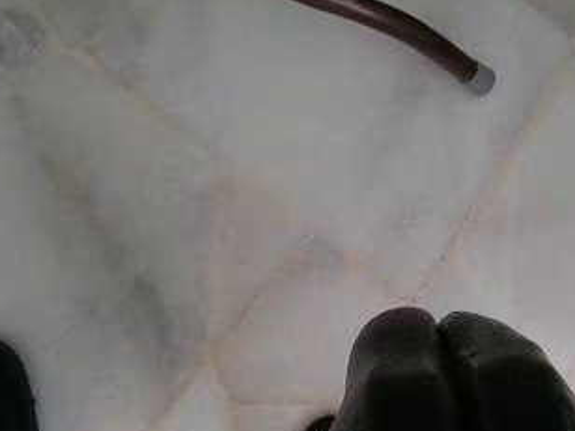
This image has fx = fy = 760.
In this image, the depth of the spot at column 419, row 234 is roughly 65.2 cm.
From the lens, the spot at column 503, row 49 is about 68.3 cm away.
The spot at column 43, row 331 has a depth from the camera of 66.1 cm.
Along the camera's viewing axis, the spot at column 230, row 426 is 63.1 cm out.
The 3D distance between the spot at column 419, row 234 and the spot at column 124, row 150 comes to 27.0 cm.
